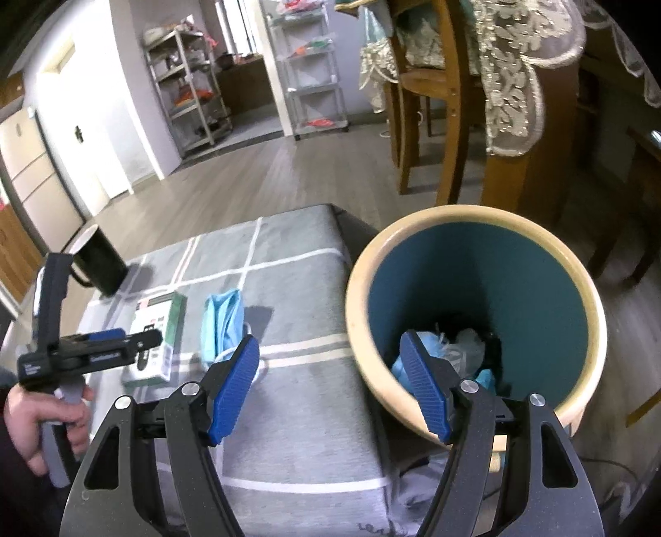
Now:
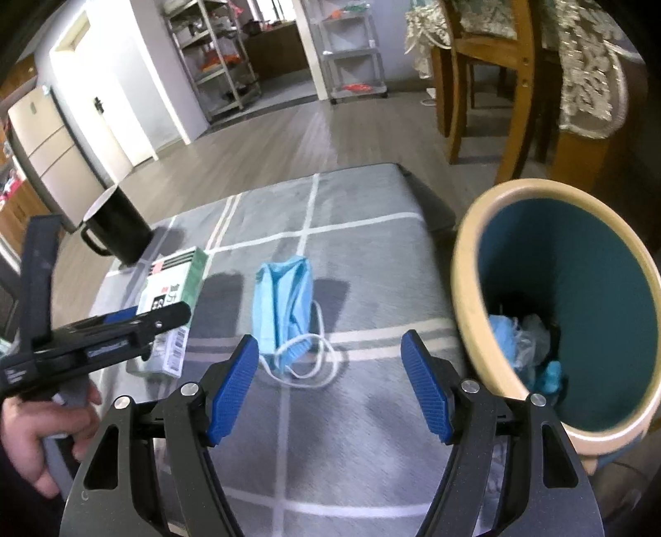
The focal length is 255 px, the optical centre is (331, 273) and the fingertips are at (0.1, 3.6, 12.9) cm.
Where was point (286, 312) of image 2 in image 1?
[222, 331]
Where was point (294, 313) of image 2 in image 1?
[228, 332]
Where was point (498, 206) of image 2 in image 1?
[403, 235]
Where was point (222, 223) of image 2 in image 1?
[184, 261]
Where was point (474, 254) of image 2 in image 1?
[366, 281]
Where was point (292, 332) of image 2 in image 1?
[227, 345]
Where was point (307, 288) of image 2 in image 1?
[239, 313]
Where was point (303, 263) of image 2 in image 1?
[235, 294]
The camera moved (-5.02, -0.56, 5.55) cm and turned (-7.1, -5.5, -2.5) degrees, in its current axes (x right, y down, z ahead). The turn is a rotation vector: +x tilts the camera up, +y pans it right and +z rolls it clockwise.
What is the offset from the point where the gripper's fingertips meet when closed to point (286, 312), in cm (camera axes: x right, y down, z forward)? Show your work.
Same point in image 1: (222, 331)
Lens distortion: too large to triangulate
Depth ≈ 17.6 cm
Right of the camera = (x - centre x) · depth / focal length = (286 - 331) · 17.6 / 255 = -3.1 cm
Down from the camera = (y - centre y) · depth / focal length = (312 - 273) · 17.6 / 255 = 2.7 cm
Offset = (right, down, depth) - fingertips = (-3.1, 2.7, 17.6) - (0.1, 3.6, 12.9) = (-3.2, -0.9, 4.7) cm
Would closing now pinch that exact spot? no
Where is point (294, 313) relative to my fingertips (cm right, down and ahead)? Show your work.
Same point in image 1: (228, 332)
Lens distortion: too large to triangulate
Depth ≈ 17.7 cm
Right of the camera = (x - centre x) · depth / focal length = (294 - 331) · 17.7 / 255 = -2.6 cm
Down from the camera = (y - centre y) · depth / focal length = (313 - 273) · 17.7 / 255 = 2.8 cm
Offset = (right, down, depth) - fingertips = (-2.6, 2.8, 17.7) - (0.1, 3.6, 12.9) = (-2.7, -0.8, 4.8) cm
Would closing now pinch that exact spot? no
